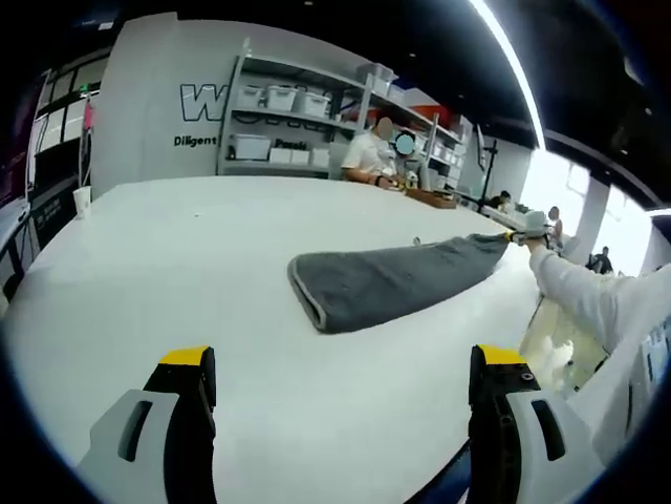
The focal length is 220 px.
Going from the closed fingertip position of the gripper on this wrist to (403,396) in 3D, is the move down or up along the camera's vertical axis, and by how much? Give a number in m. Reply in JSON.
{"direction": "down", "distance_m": 0.088}

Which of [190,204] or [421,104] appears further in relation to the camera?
[421,104]

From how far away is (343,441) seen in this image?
129mm

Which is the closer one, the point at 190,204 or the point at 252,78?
the point at 190,204

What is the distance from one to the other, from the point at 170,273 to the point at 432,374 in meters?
0.372

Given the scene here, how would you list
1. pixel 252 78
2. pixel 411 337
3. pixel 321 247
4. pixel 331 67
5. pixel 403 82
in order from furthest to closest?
pixel 403 82, pixel 331 67, pixel 252 78, pixel 321 247, pixel 411 337

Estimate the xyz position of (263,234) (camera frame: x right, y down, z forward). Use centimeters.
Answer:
(-15.7, -3.7, 43.6)

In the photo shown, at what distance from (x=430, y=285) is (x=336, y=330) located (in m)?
0.202

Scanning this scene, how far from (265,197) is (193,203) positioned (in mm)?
244

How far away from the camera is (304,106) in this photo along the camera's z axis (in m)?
1.925

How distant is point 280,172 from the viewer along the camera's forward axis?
2.693 metres

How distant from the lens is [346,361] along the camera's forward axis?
208 mm

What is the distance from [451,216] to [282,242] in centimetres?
99.2

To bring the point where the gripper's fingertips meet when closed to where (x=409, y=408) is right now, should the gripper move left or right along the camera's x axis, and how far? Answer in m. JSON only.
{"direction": "right", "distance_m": 0.067}

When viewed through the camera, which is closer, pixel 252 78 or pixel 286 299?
pixel 286 299

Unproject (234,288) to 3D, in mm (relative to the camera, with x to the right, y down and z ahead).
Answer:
(-142, 48, 272)

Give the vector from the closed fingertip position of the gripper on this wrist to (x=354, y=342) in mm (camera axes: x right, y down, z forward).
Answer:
(19, 50, 110)

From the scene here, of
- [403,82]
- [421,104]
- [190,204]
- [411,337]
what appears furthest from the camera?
[421,104]

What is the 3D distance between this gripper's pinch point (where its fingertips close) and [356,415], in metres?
0.095

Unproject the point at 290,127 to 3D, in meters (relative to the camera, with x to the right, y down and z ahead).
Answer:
(-0.644, -1.634, 2.532)

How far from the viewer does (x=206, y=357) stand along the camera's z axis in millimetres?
87

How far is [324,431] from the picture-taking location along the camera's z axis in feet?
0.445

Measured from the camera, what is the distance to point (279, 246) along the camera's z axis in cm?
40.8

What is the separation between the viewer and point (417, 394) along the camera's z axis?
0.179 metres

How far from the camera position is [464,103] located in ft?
11.181

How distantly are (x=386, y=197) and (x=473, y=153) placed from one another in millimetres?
5694

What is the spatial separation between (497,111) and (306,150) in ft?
13.738
